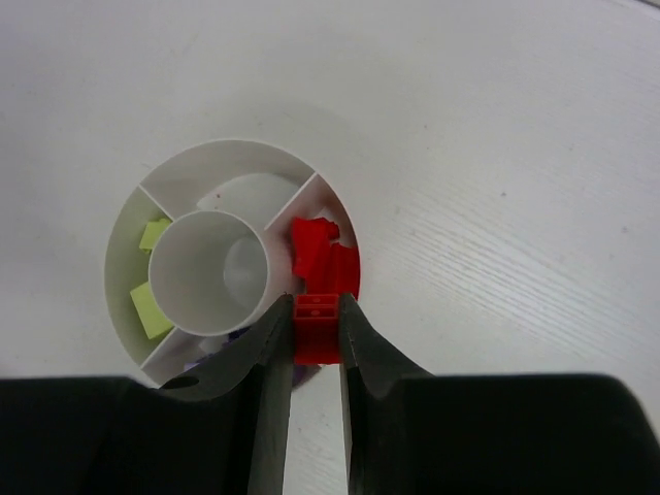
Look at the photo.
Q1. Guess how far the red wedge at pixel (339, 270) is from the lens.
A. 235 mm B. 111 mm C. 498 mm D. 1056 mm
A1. A

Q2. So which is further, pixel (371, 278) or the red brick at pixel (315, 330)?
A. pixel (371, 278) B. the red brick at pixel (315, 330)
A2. A

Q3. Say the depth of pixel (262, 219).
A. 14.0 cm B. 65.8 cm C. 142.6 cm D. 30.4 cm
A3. D

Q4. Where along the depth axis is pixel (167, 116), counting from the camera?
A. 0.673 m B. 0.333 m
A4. B

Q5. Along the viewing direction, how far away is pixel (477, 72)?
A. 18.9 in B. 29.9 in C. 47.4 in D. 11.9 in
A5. D

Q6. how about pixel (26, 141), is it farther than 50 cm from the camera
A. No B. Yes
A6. A

